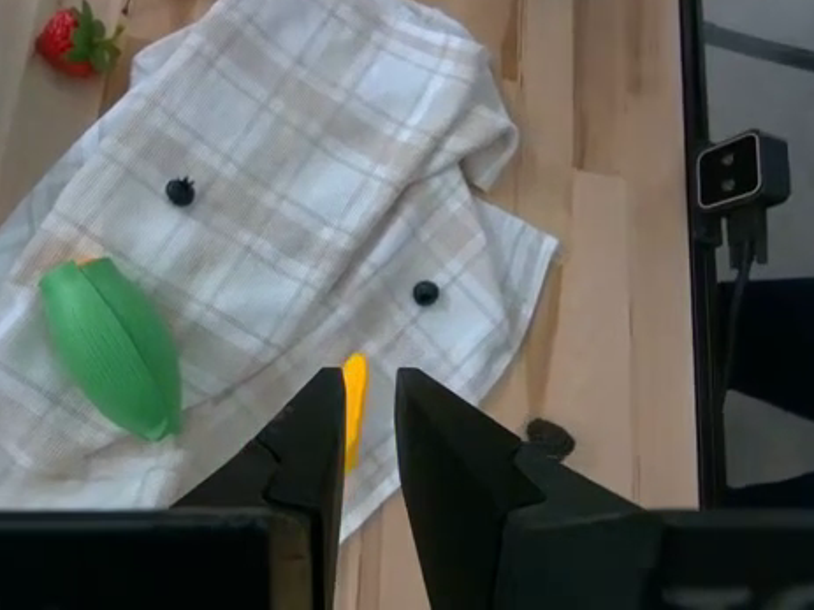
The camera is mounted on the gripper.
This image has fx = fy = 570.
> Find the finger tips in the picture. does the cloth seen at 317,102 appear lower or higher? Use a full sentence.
The cloth seen at 317,102 is higher in the picture.
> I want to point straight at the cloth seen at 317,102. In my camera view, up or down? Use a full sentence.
To point right at the cloth seen at 317,102, the image-frame shift for the gripper is up.
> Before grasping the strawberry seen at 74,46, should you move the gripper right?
Nope.
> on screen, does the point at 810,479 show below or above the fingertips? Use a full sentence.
The point at 810,479 appears below the fingertips in the frame.
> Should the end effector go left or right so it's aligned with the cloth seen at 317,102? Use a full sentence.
Horizontally, the cloth seen at 317,102 is offset from the gripper to the left.
